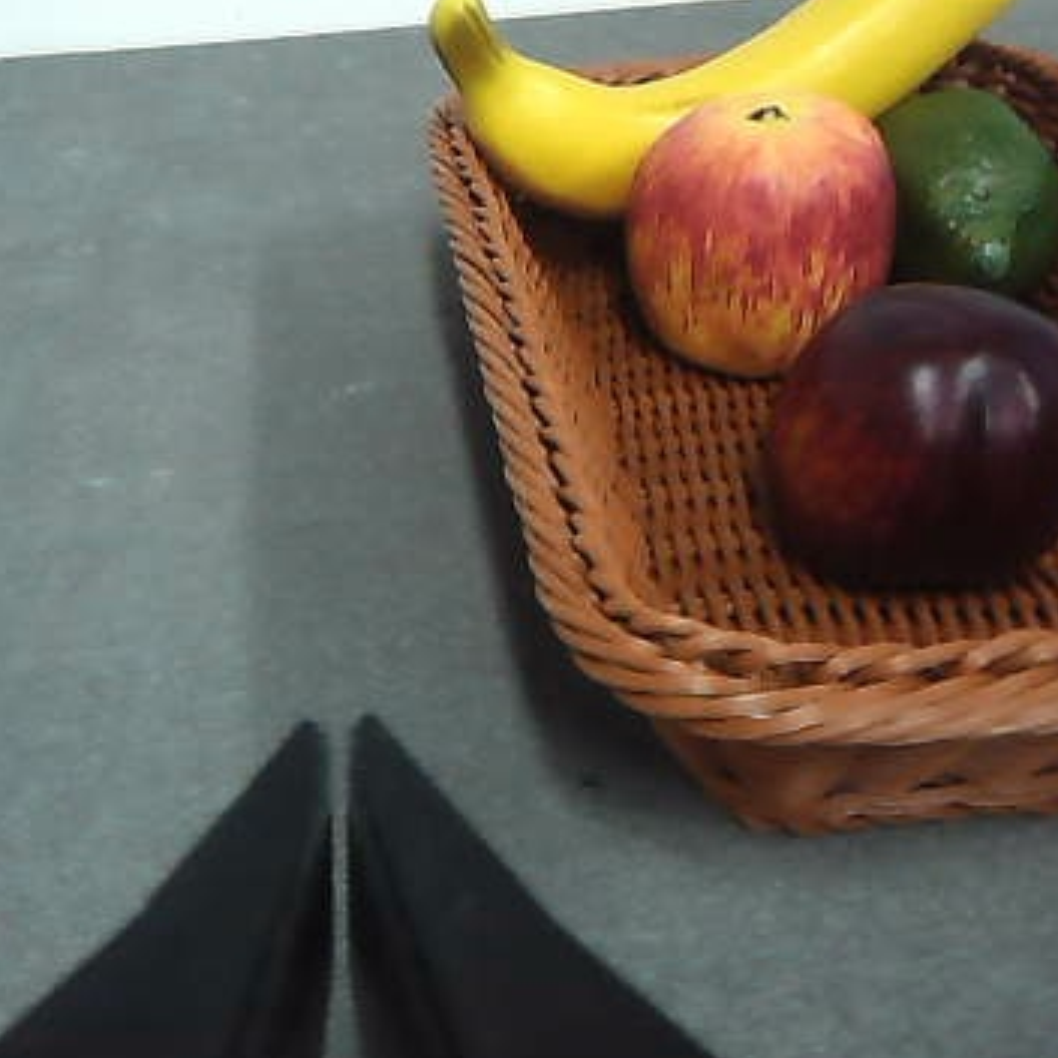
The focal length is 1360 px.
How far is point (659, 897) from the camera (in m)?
0.25
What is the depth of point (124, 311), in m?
0.45
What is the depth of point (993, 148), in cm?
36.6
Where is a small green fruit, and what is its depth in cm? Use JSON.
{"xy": [981, 187], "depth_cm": 36.0}
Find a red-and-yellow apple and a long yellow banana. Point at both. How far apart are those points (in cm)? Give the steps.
Red-and-yellow apple: at (755, 226), depth ≈ 33.9 cm
Long yellow banana: at (770, 37), depth ≈ 40.6 cm
Offset across the image ≈ 7.0 cm
Depth offset = 40.6 - 33.9 = 6.7 cm
Total distance = √(offset across the image² + depth offset²) = √(7.0² + 6.7²) = 9.7 cm
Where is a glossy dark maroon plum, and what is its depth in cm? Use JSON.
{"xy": [927, 434], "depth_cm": 26.2}
